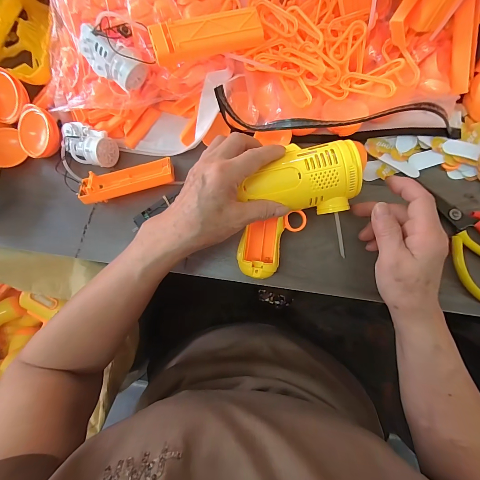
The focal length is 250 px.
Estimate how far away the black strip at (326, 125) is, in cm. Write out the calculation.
Endpoints: (219, 109), (458, 128)
True span ≈ 25.2 cm
Apparent span = √((458 - 219)² + (128 - 109)²) = 240 px
Depth = focal length · true span / apparent span = 250 · 25.2 / 240 = 26.2 cm
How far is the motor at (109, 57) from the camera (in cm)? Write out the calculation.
Endpoints: (78, 39), (145, 79)
True span ≈ 8.4 cm
Apparent span = √((145 - 78)² + (79 - 39)²) = 78 px
Depth = focal length · true span / apparent span = 250 · 8.4 / 78 = 26.9 cm
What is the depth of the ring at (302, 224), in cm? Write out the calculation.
Endpoints: (283, 221), (307, 221)
True span ≈ 2.5 cm
Apparent span = 307 - 283 = 24 px
Depth = focal length · true span / apparent span = 250 · 2.5 / 24 = 26.0 cm
